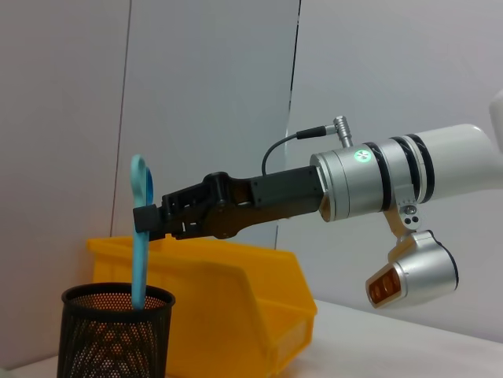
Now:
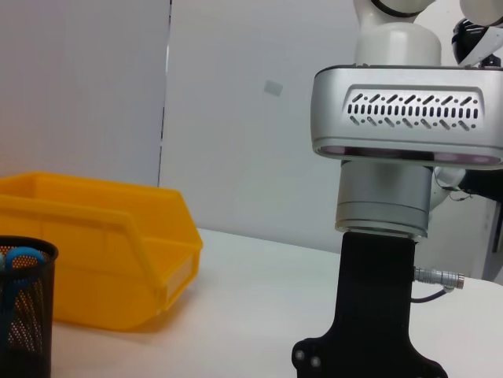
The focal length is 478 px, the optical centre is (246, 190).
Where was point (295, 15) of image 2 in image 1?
[418, 83]
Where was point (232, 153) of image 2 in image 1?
[351, 222]
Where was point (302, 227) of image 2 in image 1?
[431, 304]
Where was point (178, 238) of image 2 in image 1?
[292, 302]
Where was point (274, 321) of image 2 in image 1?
out of view
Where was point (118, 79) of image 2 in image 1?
[241, 149]
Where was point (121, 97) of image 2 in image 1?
[243, 165]
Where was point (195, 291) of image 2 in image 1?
[309, 362]
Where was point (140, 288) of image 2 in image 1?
[250, 347]
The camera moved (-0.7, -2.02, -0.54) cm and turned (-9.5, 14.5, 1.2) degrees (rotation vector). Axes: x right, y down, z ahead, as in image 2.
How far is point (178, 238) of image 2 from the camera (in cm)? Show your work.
Match in image 1: (292, 302)
Lens distortion: small
Corrected for the turn = (292, 302) rotated by (9.5, -14.5, -1.2) degrees = (172, 221)
Shift in y = 221 - 238 = -17 px
Pixels from centre = 221 - 190 = 31 px
Depth = (focal length * move down - pixels from centre * move ahead) / shift = (478 * (-2.02) - 31 * (-0.54)) / (-17) = (-965.56 - (-16.74)) / (-17) = -948.82 / (-17) = 55.8 cm
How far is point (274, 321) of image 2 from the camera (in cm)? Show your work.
Match in image 1: out of view, so can't triangulate
Estimated depth: about 52.4 cm
